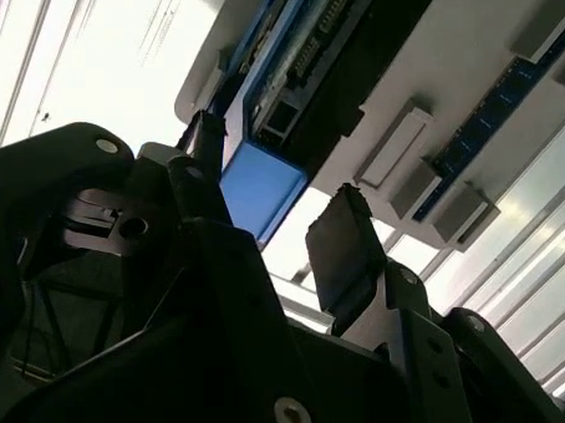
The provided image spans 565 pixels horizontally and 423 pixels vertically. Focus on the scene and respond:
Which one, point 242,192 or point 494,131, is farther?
point 494,131

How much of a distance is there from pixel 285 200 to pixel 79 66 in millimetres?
192

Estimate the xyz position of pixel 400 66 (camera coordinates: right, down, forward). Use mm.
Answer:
(65, -81, 281)

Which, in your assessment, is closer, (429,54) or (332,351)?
(332,351)

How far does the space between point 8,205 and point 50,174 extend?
0.013m

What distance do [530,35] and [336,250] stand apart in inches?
8.01

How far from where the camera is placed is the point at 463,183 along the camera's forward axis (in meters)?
0.322

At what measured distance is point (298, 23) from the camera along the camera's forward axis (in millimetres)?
141

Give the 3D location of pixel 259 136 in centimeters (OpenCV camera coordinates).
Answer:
(-0.7, -2.1, 13.7)

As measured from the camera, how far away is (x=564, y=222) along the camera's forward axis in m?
0.354

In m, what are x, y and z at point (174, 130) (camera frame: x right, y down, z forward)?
(-0.066, -0.050, 0.296)

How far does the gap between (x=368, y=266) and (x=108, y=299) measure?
1334 millimetres

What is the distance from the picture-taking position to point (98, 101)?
28.3cm

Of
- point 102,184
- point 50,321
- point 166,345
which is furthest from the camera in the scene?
point 50,321

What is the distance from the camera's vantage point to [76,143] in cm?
9.5

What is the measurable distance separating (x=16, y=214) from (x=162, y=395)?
0.120 feet

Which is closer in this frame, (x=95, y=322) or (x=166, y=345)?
(x=166, y=345)

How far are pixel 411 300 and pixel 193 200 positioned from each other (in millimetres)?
54

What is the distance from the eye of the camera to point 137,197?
101 mm

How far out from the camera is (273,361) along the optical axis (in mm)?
70

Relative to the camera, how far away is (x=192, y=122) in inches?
5.97

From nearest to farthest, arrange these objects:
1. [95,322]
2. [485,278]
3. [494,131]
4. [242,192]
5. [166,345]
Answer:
[166,345], [242,192], [494,131], [485,278], [95,322]

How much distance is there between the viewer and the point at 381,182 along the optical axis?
0.307m
